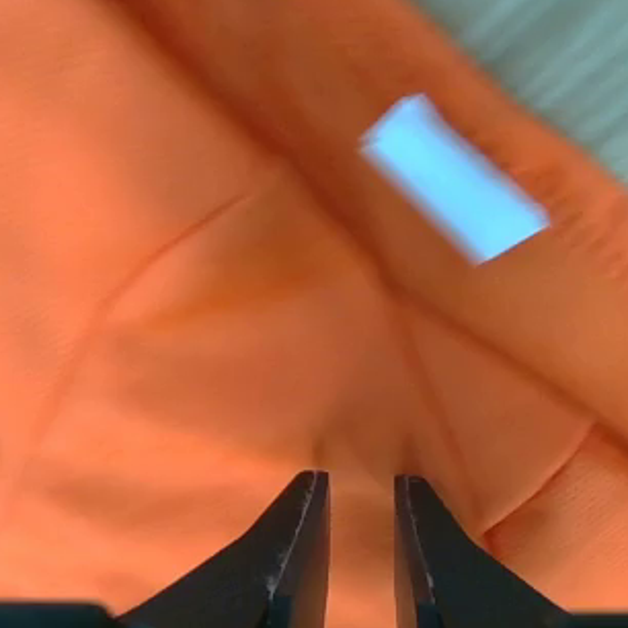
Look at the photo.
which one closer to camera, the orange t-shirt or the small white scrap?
small white scrap
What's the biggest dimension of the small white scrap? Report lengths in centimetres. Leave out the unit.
2.7
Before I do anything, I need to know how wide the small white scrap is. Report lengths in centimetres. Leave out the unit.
1.3
